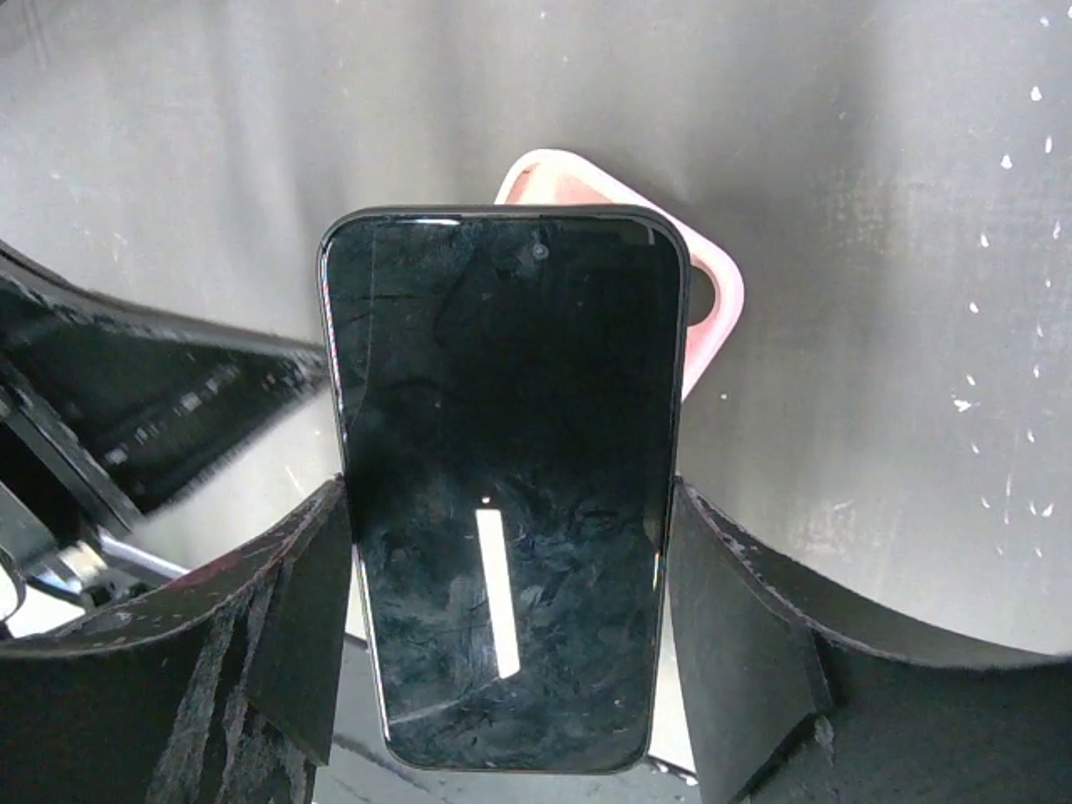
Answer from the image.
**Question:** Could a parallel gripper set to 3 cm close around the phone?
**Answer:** no

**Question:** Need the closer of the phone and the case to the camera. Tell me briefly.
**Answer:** The phone is closer to the camera.

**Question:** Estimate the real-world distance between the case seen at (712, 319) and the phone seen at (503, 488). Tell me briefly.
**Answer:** Around 7.5 cm.

